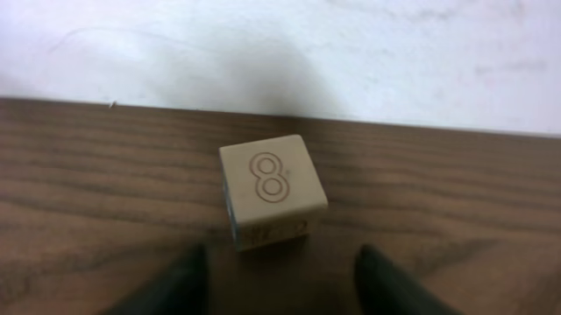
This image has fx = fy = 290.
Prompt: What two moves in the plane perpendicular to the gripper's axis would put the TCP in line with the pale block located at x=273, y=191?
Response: Move 0.2 cm left and 2.2 cm up.

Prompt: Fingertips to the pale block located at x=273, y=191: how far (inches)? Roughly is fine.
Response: My estimate: 1 inch.

